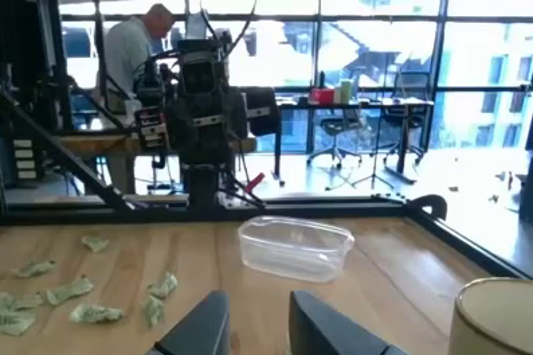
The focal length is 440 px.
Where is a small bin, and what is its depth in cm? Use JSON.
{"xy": [293, 248], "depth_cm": 54.8}
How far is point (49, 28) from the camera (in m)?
2.441
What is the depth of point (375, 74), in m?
4.344
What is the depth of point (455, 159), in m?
4.583
